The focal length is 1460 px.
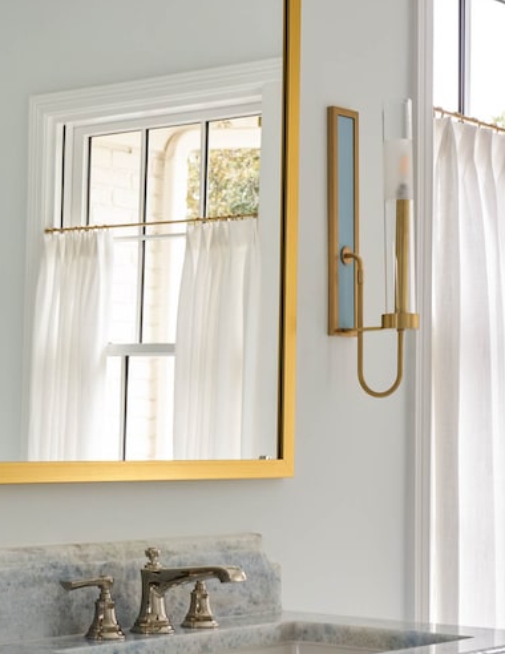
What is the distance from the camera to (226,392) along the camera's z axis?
8.12ft

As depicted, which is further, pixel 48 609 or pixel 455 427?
pixel 455 427

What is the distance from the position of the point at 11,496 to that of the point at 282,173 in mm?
815

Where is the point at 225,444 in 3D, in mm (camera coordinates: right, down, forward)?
(-46, 199, 2473)

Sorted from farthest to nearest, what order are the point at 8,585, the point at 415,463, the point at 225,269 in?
the point at 415,463, the point at 225,269, the point at 8,585

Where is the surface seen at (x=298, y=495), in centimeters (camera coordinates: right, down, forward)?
(8, 31, 266)

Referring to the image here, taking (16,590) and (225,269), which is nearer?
(16,590)

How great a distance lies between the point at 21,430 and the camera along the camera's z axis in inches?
83.6

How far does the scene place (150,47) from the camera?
238 cm

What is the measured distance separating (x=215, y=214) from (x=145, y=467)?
1.48ft

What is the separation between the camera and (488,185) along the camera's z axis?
321 cm

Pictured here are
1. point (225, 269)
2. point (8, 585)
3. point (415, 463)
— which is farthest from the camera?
point (415, 463)

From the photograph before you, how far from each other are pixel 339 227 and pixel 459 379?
1.68 feet

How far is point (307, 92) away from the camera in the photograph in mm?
2706

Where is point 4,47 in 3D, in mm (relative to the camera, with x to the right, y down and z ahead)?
(-359, -403, 2131)

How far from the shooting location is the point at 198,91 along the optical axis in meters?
2.46

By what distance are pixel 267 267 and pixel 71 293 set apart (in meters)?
0.47

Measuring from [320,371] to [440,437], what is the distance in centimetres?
42

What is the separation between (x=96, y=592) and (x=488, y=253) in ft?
4.47

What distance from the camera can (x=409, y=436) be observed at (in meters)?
2.94

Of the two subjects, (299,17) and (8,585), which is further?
(299,17)

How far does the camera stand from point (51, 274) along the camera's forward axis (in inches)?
85.8

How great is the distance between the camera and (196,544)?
7.92ft
